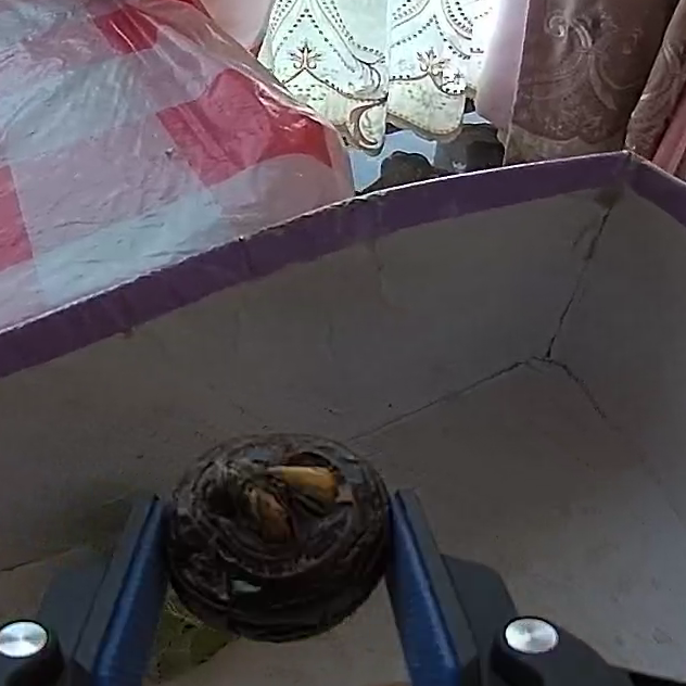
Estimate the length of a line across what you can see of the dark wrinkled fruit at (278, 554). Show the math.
True size ≈ 3.6 cm
Edges: (273, 642), (286, 435)
Size in the image = √((286 - 273)² + (642 - 435)²) = 207 px
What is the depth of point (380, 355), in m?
0.242
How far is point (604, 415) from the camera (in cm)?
27.0
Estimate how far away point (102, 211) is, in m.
0.201
